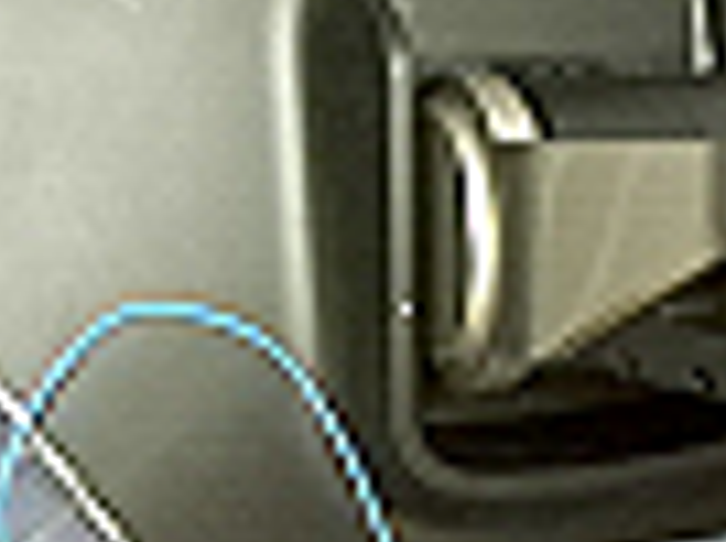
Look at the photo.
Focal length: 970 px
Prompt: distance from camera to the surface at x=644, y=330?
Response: The surface at x=644, y=330 is at a depth of 27.6 cm.

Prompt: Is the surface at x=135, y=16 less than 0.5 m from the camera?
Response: Yes

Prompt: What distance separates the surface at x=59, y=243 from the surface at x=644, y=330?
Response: The estimated distance from the surface at x=644, y=330 to the surface at x=59, y=243 is 21.7 cm.

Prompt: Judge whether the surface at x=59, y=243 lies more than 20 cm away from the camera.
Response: Yes

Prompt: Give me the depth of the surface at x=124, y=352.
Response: The distance from the camera to the surface at x=124, y=352 is 37.3 cm.

